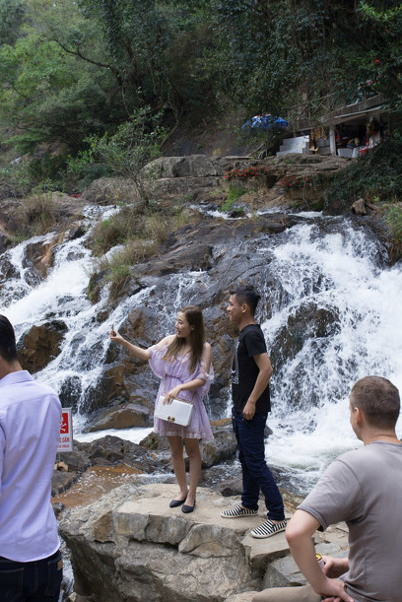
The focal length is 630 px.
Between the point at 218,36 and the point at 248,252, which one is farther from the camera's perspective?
the point at 218,36

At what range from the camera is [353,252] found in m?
11.8

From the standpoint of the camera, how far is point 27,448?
7.84 feet

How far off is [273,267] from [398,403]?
29.6ft

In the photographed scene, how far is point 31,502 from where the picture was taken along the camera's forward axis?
2.39 m

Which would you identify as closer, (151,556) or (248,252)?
(151,556)

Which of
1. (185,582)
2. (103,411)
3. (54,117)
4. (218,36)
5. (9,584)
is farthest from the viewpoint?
(54,117)

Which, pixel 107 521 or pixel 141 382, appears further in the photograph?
pixel 141 382

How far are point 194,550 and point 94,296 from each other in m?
8.99

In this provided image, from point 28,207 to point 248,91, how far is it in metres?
7.00

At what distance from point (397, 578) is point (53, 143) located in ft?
82.1

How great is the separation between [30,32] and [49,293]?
1585 centimetres

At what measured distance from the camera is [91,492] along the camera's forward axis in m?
7.22

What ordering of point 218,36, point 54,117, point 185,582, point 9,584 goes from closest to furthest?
1. point 9,584
2. point 185,582
3. point 218,36
4. point 54,117

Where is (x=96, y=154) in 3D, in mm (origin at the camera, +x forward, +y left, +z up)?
(21142, 3525, 4914)

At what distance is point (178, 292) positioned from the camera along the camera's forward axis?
1161 cm

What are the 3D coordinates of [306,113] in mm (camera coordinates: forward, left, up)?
(17877, -2954, 5221)

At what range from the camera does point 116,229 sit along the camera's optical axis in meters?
14.7

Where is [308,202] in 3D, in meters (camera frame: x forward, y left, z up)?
(15.18, -2.57, 2.35)

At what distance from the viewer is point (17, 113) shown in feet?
76.1

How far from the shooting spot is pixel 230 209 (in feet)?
50.4

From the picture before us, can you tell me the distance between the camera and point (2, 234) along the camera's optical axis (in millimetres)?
18132

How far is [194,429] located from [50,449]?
80.4 inches
